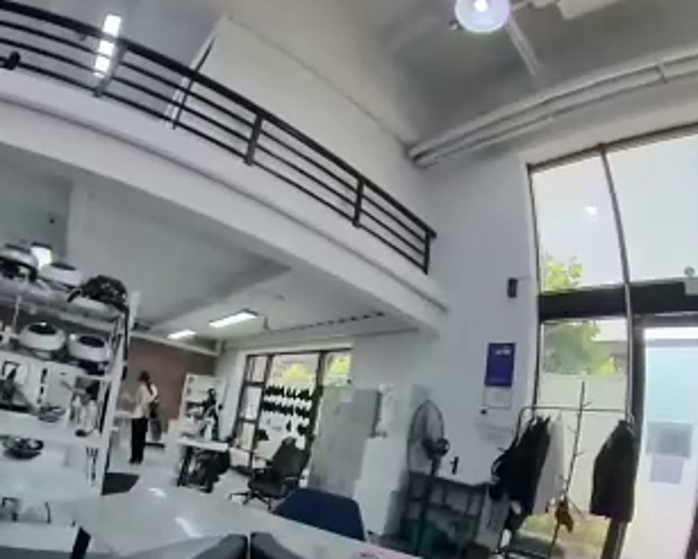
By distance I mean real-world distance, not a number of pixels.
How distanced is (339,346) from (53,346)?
440.0cm

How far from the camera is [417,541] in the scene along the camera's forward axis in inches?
107.27

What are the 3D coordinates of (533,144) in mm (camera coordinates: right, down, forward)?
(2391, -1789, 4497)

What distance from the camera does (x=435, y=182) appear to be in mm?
5356

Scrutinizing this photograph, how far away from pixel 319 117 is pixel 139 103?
2.091m

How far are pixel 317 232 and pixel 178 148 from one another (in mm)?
1317

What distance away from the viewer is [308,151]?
3.689 metres

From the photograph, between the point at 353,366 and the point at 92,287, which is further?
the point at 353,366

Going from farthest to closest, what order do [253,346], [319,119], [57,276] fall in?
1. [253,346]
2. [319,119]
3. [57,276]

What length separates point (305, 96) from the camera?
3980 mm

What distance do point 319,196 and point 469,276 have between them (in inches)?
82.25

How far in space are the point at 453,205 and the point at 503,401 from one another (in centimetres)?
268.8

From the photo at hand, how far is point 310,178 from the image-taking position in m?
3.505

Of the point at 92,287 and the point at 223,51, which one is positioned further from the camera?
the point at 223,51

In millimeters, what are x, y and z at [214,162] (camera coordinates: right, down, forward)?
(-919, -881, 2395)

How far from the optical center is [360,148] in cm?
446.2

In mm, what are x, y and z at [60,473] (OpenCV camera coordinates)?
(-2002, 1299, 1596)

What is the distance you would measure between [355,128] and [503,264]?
241.2 cm

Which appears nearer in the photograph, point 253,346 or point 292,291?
point 292,291

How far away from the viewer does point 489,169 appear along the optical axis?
482.6 cm

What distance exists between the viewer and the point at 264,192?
2661mm

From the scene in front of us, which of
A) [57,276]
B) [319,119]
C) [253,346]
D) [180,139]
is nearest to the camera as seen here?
[57,276]

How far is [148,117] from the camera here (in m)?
2.491
